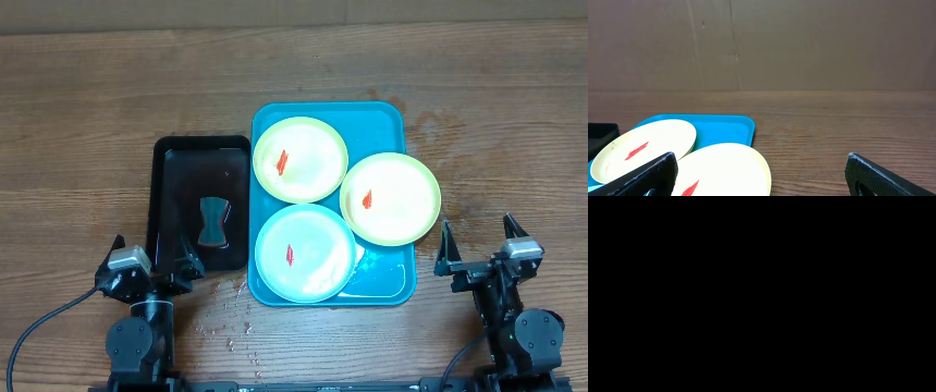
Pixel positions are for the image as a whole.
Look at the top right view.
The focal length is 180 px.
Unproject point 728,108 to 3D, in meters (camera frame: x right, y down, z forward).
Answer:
(-0.097, 0.034, 0.538)

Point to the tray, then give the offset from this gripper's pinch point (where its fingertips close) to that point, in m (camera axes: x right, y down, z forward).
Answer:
[726,129], offset (-0.082, 0.043, 0.337)

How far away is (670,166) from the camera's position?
89mm

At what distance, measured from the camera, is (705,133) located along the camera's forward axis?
41.8 cm

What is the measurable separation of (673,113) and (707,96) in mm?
129

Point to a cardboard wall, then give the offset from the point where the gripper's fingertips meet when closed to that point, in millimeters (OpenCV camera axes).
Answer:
(805, 43), offset (146, -207, 471)

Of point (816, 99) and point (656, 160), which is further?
point (816, 99)

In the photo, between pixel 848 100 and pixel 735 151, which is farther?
pixel 848 100

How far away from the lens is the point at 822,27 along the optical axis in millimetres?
540

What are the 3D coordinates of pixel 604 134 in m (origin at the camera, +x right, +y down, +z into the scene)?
(-0.370, 0.089, 0.416)

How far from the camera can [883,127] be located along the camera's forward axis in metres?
0.41

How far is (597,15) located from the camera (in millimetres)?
613

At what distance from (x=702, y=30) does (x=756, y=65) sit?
0.712 feet

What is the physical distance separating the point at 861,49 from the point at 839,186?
0.44 m

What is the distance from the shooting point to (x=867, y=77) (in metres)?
0.58

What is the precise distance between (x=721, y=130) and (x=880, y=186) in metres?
0.39

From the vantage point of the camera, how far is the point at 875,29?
20.62 inches

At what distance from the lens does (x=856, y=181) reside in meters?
0.08

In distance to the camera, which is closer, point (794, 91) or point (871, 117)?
point (871, 117)
